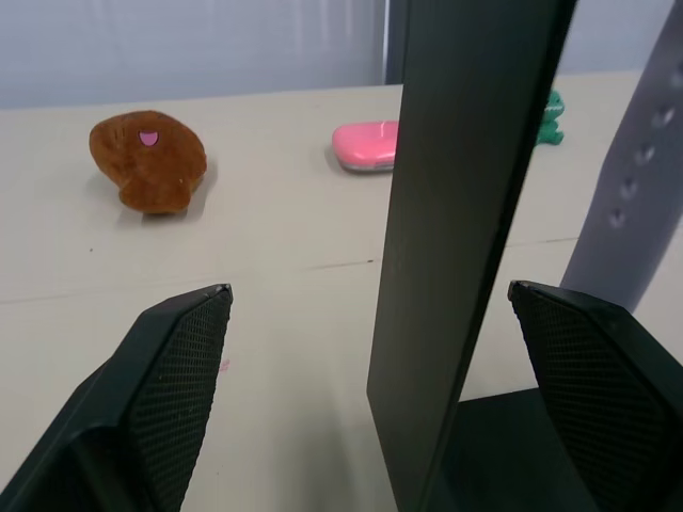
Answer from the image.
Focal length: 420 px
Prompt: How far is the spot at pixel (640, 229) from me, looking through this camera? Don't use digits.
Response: eight centimetres

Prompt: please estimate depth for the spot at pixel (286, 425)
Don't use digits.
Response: sixteen centimetres

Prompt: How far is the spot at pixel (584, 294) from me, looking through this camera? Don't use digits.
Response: eight centimetres

